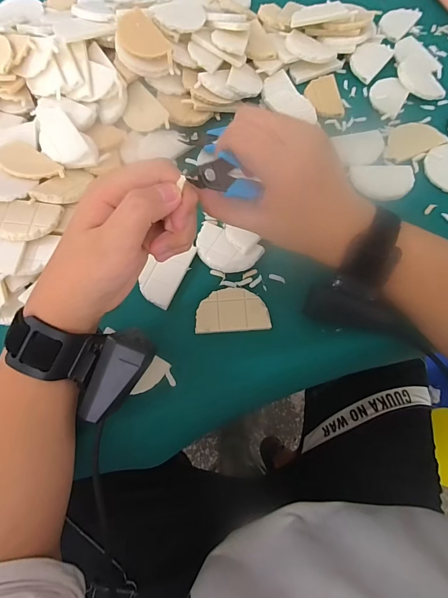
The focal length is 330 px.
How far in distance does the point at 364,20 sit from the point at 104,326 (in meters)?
0.494

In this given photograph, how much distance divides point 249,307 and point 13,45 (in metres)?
0.388

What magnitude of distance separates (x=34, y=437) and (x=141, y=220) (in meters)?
0.164

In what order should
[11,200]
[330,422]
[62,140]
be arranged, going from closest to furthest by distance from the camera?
1. [11,200]
2. [62,140]
3. [330,422]

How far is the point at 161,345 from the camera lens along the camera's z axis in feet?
0.985

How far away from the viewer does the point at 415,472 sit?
489mm

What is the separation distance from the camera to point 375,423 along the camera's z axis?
0.553 metres

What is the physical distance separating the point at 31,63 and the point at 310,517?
57.5 centimetres

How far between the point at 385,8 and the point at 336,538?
685 millimetres

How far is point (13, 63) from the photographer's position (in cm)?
36.4

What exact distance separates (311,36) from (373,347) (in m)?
0.423

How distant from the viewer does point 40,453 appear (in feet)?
0.734

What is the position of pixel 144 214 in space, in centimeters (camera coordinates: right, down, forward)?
(-4.4, -4.7, 18.2)

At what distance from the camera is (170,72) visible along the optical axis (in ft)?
1.221

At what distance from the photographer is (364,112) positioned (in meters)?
0.401

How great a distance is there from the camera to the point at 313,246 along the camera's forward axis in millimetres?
254

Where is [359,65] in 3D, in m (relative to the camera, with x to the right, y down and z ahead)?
(0.175, -0.301, 0.423)

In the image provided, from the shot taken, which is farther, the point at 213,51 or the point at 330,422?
the point at 330,422

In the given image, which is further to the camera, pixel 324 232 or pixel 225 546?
pixel 225 546

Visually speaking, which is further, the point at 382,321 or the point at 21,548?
the point at 382,321

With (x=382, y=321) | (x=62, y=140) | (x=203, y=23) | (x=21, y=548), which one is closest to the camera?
(x=21, y=548)

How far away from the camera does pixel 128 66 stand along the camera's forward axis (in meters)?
0.370

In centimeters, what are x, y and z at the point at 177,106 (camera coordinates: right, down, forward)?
(-5.3, -22.2, 37.9)
